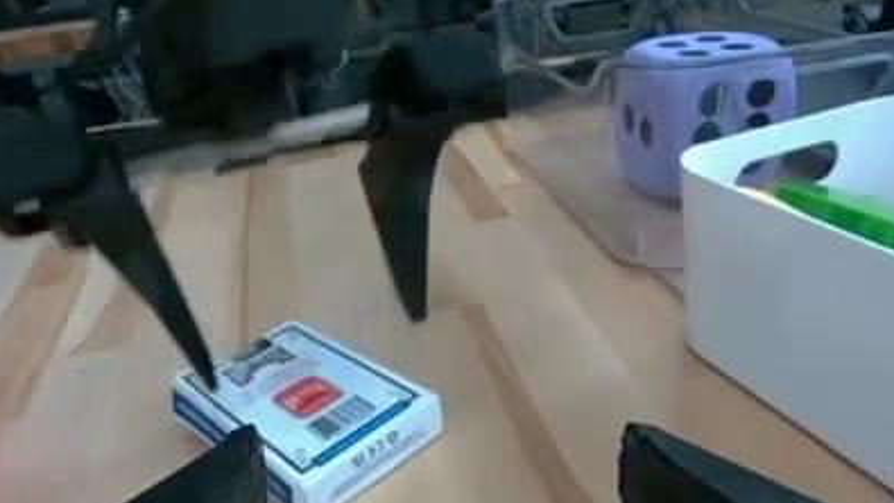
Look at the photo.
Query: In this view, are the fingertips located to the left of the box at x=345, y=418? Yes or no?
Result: no
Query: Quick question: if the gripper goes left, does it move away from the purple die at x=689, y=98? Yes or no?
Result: yes
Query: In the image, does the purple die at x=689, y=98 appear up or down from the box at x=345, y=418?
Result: up
